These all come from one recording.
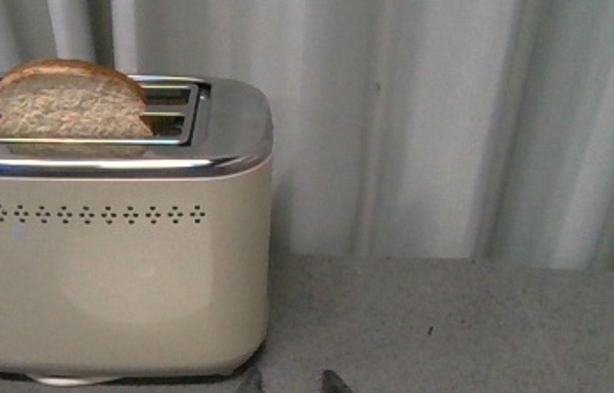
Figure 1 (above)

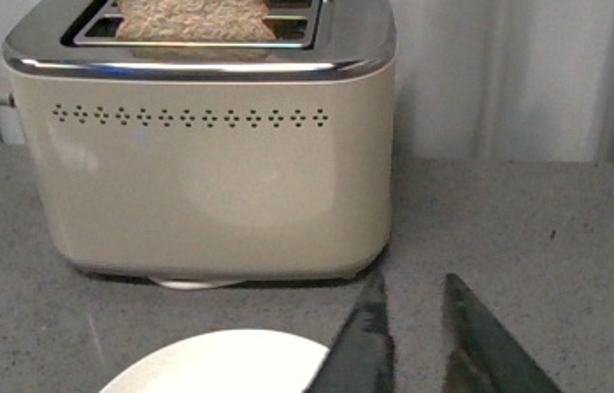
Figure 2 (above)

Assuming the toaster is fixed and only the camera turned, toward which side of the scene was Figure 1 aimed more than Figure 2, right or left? Right.
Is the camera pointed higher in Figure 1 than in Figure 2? Yes.
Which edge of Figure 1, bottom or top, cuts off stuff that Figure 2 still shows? Bottom.
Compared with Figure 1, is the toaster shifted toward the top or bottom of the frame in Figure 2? Top.
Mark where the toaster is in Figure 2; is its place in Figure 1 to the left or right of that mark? Left.
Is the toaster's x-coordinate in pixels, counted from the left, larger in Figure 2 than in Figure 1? Yes.
